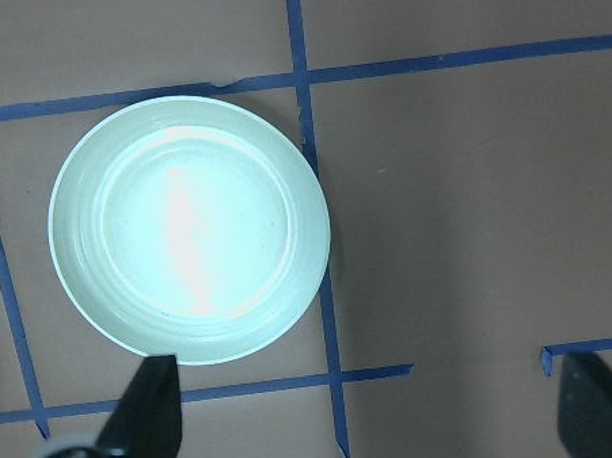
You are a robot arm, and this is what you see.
Of the spot at (x=107, y=57) and the spot at (x=562, y=438), which lies nearer to the camera?
=> the spot at (x=562, y=438)
Checking: how far is the spot at (x=558, y=271) from the spot at (x=7, y=240)?
=> about 419 mm
What's the distance to the spot at (x=7, y=240) from the camera position?
=> about 477 mm
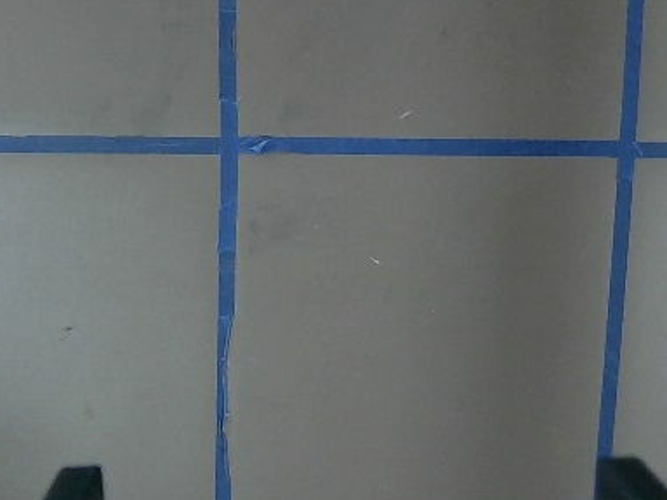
Checking: how far is the spot at (x=374, y=313) from the spot at (x=89, y=393)?
=> about 176 mm
What's the distance to the spot at (x=662, y=440) from the camera position?
=> about 530 mm
